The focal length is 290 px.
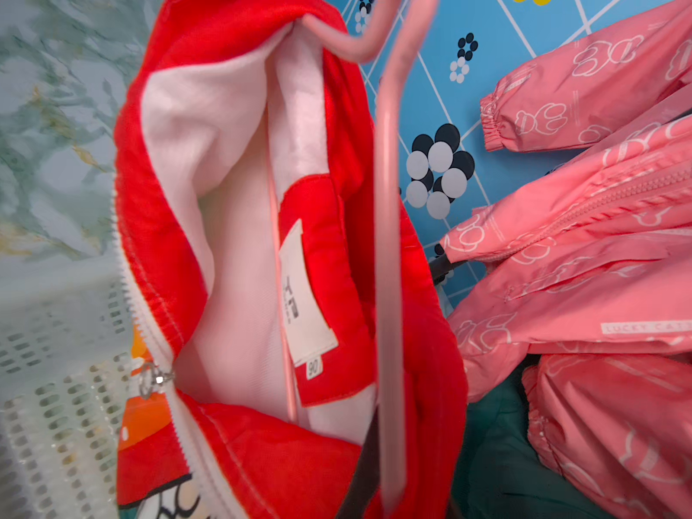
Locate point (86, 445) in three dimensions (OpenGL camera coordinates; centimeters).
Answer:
(-21.8, -14.8, -28.7)

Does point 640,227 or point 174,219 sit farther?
point 640,227

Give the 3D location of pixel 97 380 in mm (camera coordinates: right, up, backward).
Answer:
(-227, -104, -308)

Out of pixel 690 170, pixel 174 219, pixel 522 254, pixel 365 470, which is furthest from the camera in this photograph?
pixel 522 254

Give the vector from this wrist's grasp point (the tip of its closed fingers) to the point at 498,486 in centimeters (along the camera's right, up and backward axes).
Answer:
(10.8, -12.7, -13.4)

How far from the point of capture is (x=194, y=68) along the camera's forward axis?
0.097 m

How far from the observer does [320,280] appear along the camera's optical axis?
0.118 meters

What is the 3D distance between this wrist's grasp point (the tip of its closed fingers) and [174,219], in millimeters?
102

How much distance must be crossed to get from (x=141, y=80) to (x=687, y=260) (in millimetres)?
237

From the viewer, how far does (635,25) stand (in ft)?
0.873

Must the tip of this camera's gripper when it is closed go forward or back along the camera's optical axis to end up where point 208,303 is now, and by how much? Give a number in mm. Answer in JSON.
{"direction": "forward", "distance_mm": 54}

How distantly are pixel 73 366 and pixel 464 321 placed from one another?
1.134ft

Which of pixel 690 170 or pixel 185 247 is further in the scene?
pixel 690 170

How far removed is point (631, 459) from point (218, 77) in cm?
23.6

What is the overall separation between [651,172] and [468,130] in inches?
13.62

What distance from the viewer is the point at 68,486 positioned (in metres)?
0.274

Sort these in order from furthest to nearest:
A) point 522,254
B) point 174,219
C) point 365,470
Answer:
point 522,254, point 174,219, point 365,470

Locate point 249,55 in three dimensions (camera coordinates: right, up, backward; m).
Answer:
(-0.031, 0.063, -0.101)

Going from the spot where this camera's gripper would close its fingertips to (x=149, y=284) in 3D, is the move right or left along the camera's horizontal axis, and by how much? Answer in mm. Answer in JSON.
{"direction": "left", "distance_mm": 88}

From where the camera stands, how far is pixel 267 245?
14.0 centimetres

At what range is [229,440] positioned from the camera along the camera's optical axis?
11.6cm

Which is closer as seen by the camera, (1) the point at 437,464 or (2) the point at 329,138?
(1) the point at 437,464

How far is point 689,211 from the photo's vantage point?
155mm

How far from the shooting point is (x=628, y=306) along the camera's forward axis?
0.128 meters

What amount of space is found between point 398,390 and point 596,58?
42.7 cm

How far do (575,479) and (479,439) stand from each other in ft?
0.332

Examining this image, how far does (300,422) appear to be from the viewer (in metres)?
0.123
